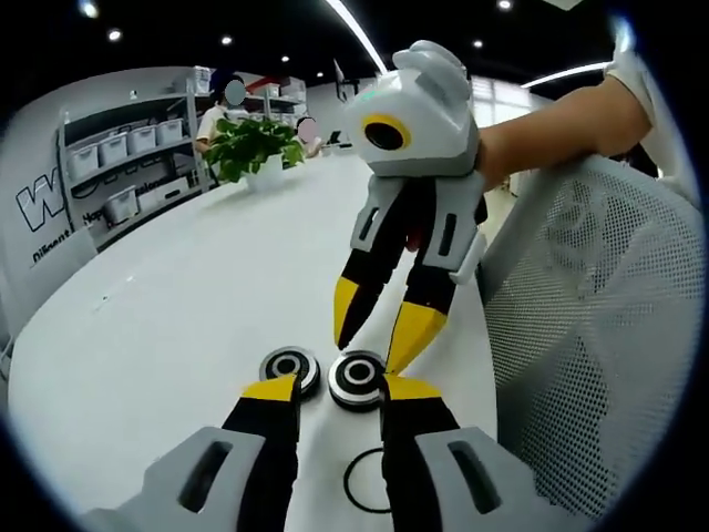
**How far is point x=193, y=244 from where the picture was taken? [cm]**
Point x=193, y=244 sits about 42.1 centimeters away.

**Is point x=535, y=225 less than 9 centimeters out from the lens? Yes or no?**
no

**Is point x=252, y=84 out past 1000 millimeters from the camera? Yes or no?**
yes

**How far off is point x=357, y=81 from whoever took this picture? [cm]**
Roughly 157.0 centimeters.

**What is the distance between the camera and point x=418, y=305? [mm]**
125 millimeters.

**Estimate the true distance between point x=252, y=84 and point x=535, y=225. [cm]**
Around 468.4 centimeters, point to point.

